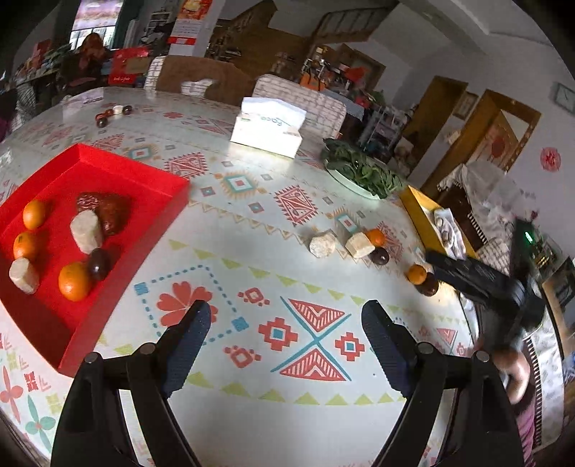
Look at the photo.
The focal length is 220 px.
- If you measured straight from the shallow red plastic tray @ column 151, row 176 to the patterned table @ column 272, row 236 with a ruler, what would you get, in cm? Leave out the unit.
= 17.2
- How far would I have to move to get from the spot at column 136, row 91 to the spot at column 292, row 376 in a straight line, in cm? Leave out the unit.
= 87.6
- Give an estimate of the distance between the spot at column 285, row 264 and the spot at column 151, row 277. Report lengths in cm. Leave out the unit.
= 14.3
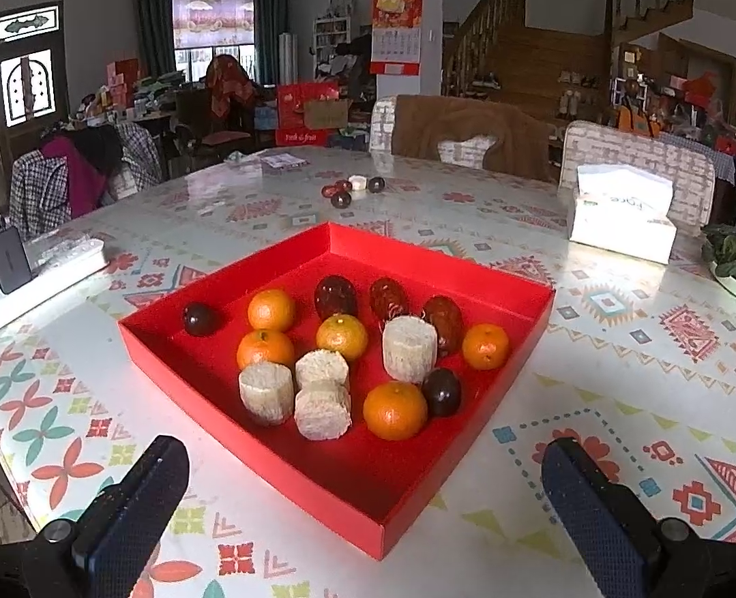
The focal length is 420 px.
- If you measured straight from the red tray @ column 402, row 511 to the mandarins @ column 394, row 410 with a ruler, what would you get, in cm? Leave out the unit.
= 6.2
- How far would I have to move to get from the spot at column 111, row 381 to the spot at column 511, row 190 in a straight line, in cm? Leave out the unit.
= 63.0
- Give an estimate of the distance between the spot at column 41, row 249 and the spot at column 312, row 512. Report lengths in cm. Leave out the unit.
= 57.8
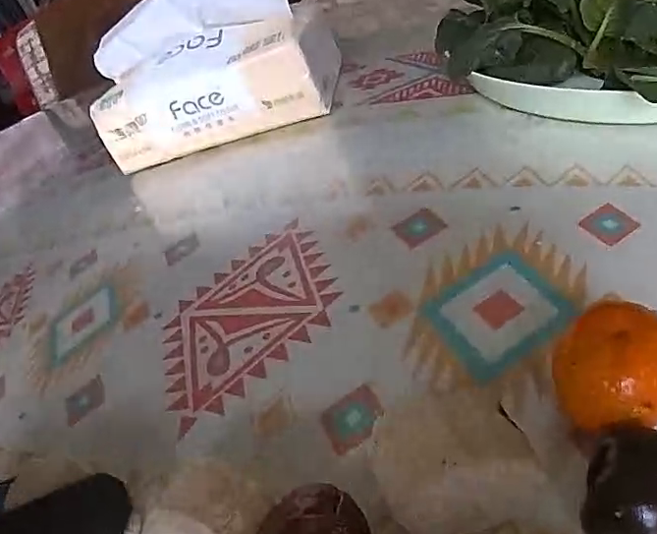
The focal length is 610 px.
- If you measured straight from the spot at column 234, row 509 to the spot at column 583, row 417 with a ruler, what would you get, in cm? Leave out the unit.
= 8.1
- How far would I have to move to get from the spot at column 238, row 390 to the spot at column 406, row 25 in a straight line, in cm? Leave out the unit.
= 35.6
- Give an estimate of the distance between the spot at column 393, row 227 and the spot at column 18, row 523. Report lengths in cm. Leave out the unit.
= 16.7
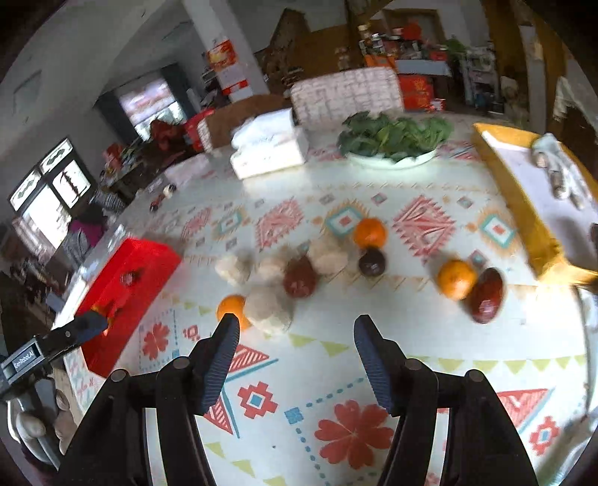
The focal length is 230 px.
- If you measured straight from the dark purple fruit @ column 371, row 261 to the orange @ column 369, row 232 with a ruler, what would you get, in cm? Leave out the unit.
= 3.1
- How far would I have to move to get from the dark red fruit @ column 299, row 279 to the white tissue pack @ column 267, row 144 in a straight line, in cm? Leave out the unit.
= 29.8
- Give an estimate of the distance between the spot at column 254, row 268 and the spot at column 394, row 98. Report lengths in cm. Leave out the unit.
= 78.7
